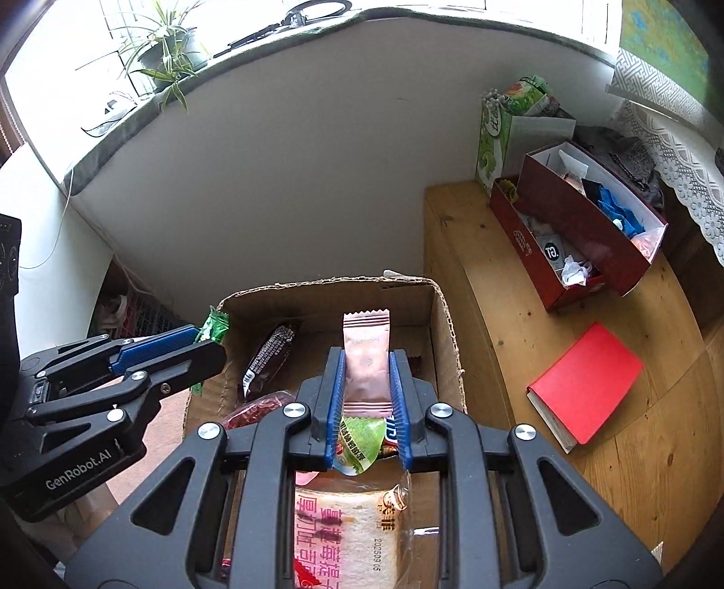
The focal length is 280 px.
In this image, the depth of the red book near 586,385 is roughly 12.9 inches.
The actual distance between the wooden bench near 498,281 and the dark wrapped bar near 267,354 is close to 18.2 inches.
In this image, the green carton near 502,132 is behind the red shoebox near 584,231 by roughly 3.2 inches.
